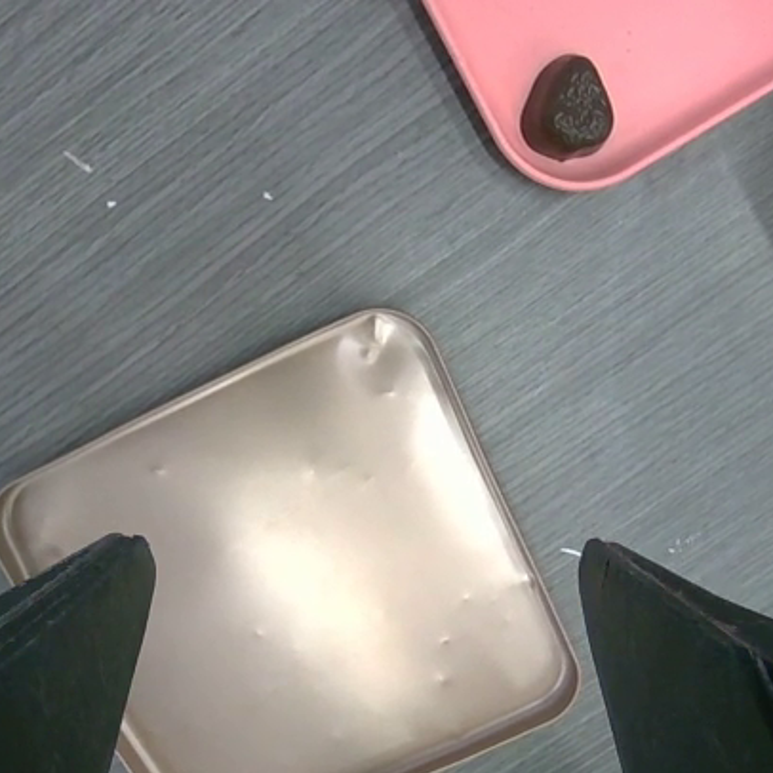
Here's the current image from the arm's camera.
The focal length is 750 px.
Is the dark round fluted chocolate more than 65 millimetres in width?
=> nope
